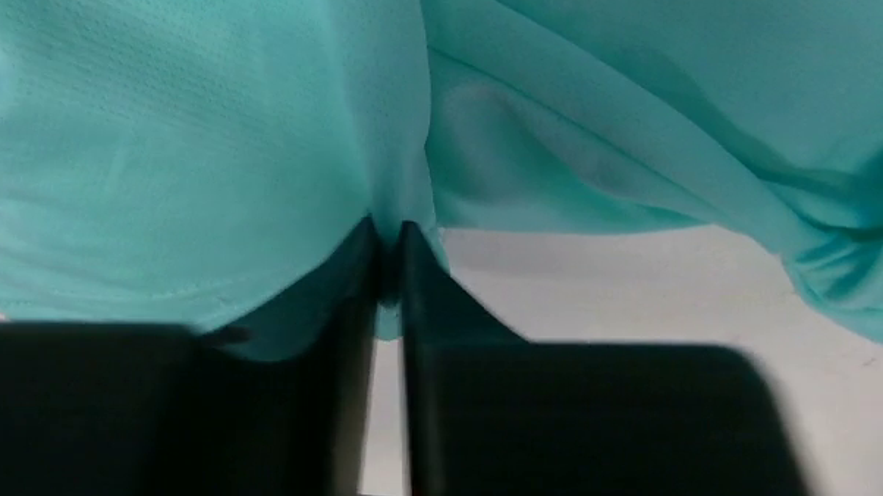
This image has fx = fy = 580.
Right now, the cloth at (x=242, y=31) is 6 cm from the gripper tips.
